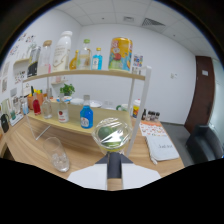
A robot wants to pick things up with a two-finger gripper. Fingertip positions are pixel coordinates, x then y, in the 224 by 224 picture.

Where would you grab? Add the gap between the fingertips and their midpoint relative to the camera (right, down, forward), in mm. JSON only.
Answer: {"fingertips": [[43, 155], [66, 146]], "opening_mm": 90, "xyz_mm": [-177, 118, 205]}

